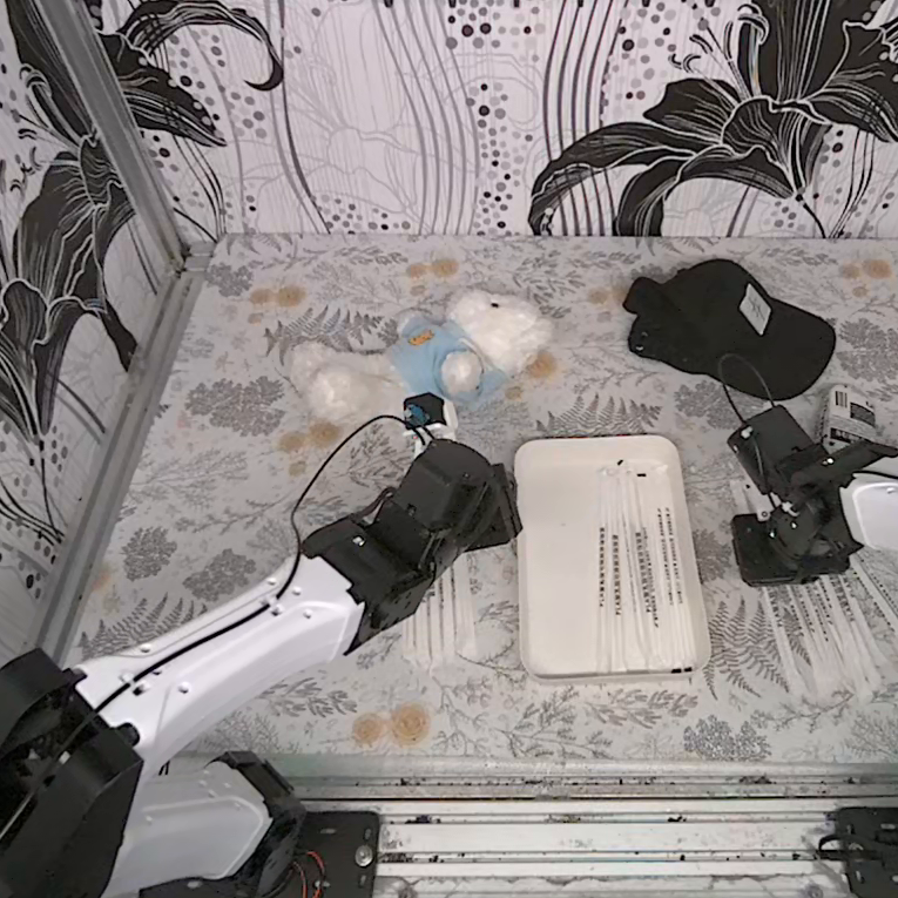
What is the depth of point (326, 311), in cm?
117.2
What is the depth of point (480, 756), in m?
0.815
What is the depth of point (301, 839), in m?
0.684
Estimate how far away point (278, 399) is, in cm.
107.6
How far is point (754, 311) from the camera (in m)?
1.083
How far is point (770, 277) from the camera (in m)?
1.205
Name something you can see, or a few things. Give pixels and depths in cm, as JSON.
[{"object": "black baseball cap", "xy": [715, 319], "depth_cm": 107.4}]
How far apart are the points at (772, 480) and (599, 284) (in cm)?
49.3
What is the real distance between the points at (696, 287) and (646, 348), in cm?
10.2
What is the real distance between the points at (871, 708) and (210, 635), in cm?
64.2
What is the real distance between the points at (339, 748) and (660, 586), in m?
0.355
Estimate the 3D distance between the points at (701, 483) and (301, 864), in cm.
55.0
